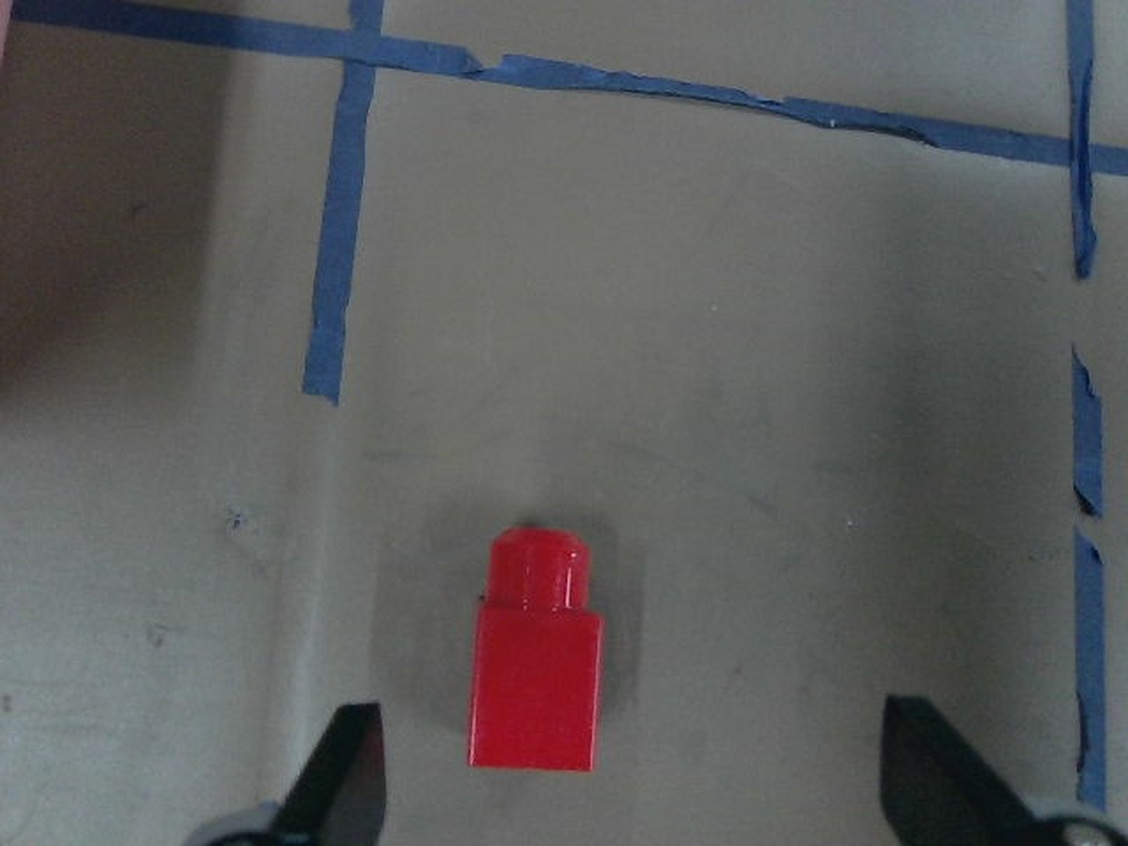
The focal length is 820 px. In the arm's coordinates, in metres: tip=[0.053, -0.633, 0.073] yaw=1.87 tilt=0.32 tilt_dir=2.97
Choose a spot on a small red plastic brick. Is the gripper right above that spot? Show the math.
Small red plastic brick: pixel (534, 697)
Going straight down, the gripper lands at: (592, 689)
Gap right in the image: about -0.014 m
Gap up in the image: about -0.001 m
Image right, in the arm's axes = (cos(yaw), sin(yaw)) = (cos(1.87), sin(1.87)) = (-0.295, 0.956)
Image up, in the arm's axes = (-sin(yaw), cos(yaw)) = (-0.956, -0.295)
Move = gap right * image right + gap up * image up = -0.014 * (-0.295, 0.956) + (-0.001) * (-0.956, -0.295) = (0.005, -0.013) m
Target = tip + move = (0.053, -0.633) + (0.005, -0.013) = (0.058, -0.646) m
Distance to move = sqrt(0.005^2 + (-0.013)^2) = 0.014 m
Lined up (within 0.02 m)? 0.014 < 0.02, so yes
